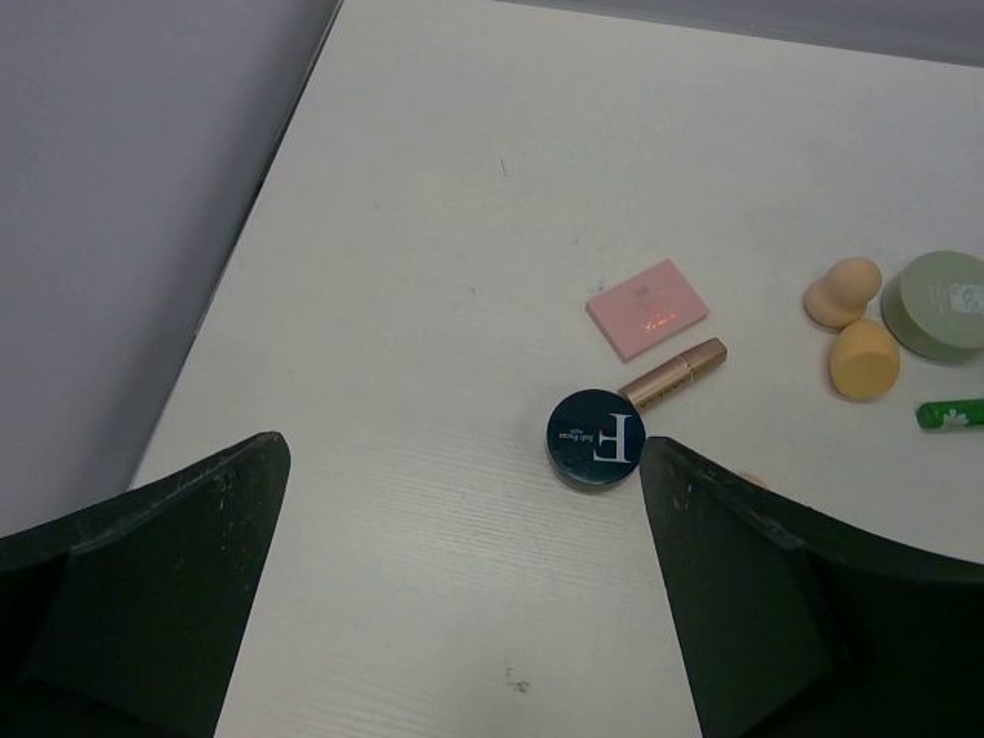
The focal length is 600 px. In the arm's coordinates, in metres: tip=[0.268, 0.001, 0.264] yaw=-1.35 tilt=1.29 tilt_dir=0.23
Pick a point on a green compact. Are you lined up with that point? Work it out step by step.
Green compact: pixel (934, 300)
Spot straight below the gripper: (486, 561)
Gap right in the picture ≈ 0.304 m
Gap up in the picture ≈ 0.166 m
Picture right, in the arm's axes = (cos(yaw), sin(yaw)) = (cos(-1.35), sin(-1.35)) = (0.219, -0.976)
Picture up, in the arm's axes = (-sin(yaw), cos(yaw)) = (0.976, 0.219)
Move = gap right × picture right + gap up × picture up = 0.304 × (0.219, -0.976) + 0.166 × (0.976, 0.219) = (0.229, -0.260) m
New position = tip + move = (0.268, 0.001) + (0.229, -0.260) = (0.497, -0.259) m
Distance to move = √(0.229² + (-0.260)²) = 0.346 m
Lined up (within 0.02 m)? 0.346 ≥ 0.02, so no
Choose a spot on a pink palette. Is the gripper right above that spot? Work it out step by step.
Pink palette: pixel (648, 308)
Spot straight below the gripper: (486, 561)
Gap right in the picture ≈ 0.116 m
Gap up in the picture ≈ 0.174 m
Picture right, in the arm's axes = (cos(yaw), sin(yaw)) = (cos(-1.35), sin(-1.35)) = (0.219, -0.976)
Picture up, in the arm's axes = (-sin(yaw), cos(yaw)) = (0.976, 0.219)
Move = gap right × picture right + gap up × picture up = 0.116 × (0.219, -0.976) + 0.174 × (0.976, 0.219) = (0.195, -0.075) m
New position = tip + move = (0.268, 0.001) + (0.195, -0.075) = (0.463, -0.074) m
Distance to move = √(0.195² + (-0.075)²) = 0.209 m
Lined up (within 0.02 m)? 0.209 ≥ 0.02, so no
